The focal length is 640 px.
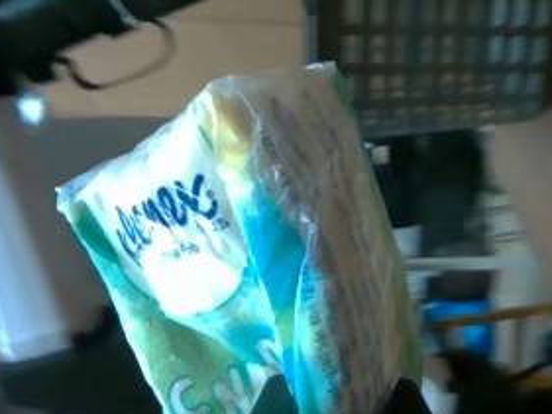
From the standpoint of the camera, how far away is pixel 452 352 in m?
0.507

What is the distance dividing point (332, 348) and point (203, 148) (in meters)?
0.028

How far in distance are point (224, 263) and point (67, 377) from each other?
16.95 inches

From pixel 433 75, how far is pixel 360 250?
1.829ft

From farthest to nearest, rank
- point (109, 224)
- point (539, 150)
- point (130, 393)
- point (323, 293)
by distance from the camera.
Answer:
point (539, 150) → point (130, 393) → point (109, 224) → point (323, 293)

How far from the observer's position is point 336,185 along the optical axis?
78 millimetres

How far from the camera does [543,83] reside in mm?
605

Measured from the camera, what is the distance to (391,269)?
8.8 cm

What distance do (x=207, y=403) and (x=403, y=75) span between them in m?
0.544

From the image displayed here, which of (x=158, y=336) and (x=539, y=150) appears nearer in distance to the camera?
(x=158, y=336)

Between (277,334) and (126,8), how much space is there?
1.186 ft

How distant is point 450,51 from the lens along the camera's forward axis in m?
0.591

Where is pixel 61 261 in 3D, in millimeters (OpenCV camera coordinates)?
(-148, 38, 477)

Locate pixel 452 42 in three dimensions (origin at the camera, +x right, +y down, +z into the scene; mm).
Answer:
(169, -157, 585)

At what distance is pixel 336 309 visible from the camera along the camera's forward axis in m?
0.075

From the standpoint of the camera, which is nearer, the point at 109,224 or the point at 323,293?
the point at 323,293

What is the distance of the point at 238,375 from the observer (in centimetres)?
9.6

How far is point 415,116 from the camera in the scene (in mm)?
624

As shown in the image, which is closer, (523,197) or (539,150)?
(539,150)

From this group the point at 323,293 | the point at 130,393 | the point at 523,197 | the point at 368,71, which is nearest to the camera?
the point at 323,293

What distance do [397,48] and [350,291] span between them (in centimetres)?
54.7

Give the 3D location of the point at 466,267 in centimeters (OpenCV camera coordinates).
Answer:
(105.2, 33.6, 341.8)

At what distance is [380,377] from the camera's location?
3.23 inches
